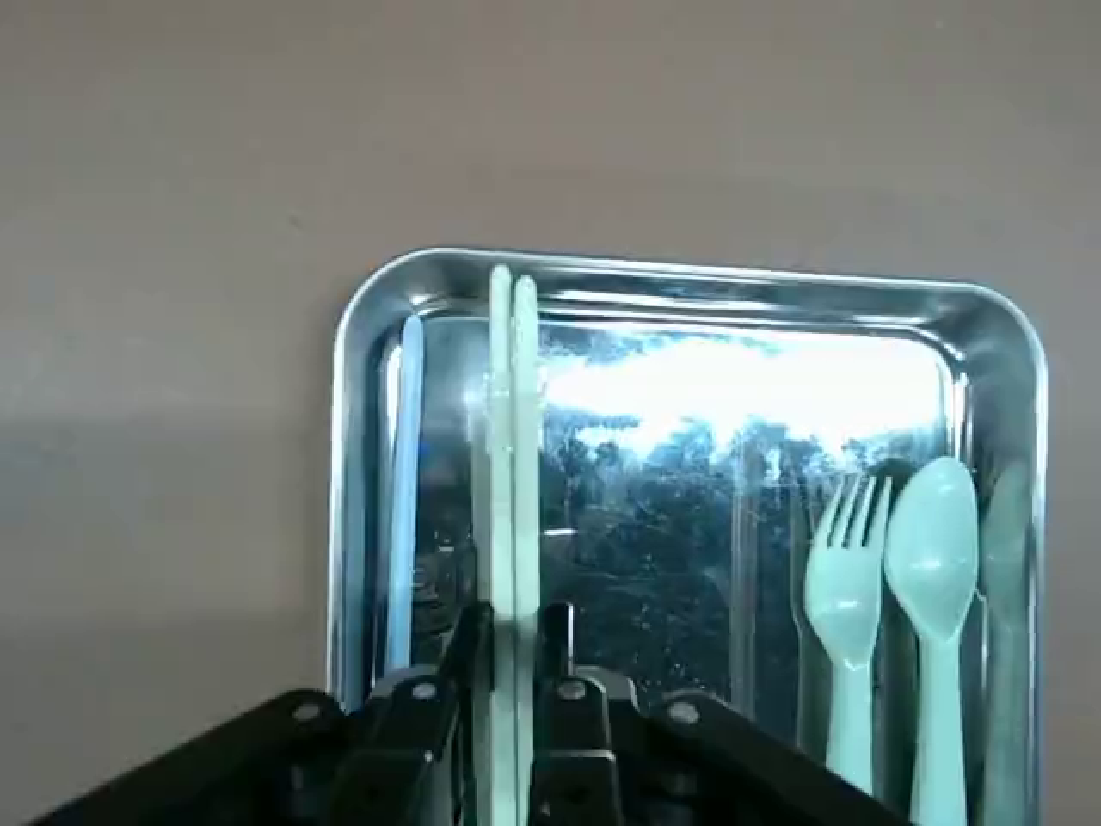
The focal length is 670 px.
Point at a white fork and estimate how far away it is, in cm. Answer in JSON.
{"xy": [842, 596], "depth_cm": 20.0}
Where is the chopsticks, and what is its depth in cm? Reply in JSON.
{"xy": [511, 448], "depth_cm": 15.7}
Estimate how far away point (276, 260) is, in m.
0.18
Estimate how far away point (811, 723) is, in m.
0.20
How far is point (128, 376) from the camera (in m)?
0.18
